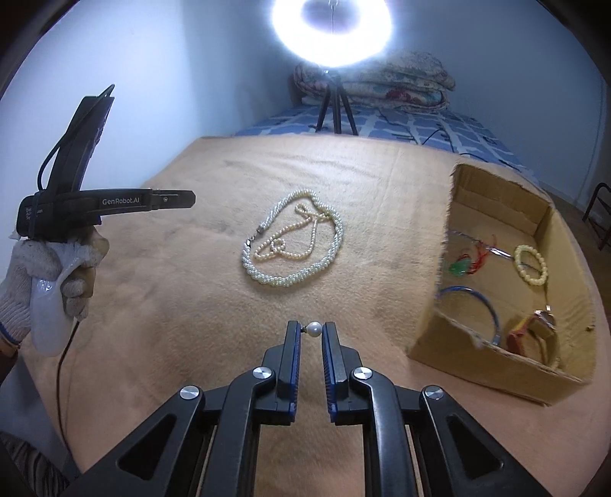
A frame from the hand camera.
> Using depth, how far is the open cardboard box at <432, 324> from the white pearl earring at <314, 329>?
6.8 centimeters.
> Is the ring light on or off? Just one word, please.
On
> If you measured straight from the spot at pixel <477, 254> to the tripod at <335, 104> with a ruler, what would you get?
47.3 centimeters.
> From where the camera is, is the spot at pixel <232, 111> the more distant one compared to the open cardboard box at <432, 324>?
Yes.
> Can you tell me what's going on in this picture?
Black gripper jaws are at a small white pearl-like bead above a tan cloth-covered surface, with bead necklaces, a cardboard box of jewelry, a gloved hand holding another device and a bright ring light around it.
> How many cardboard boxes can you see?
There is one cardboard box.
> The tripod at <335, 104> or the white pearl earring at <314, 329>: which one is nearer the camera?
The white pearl earring.
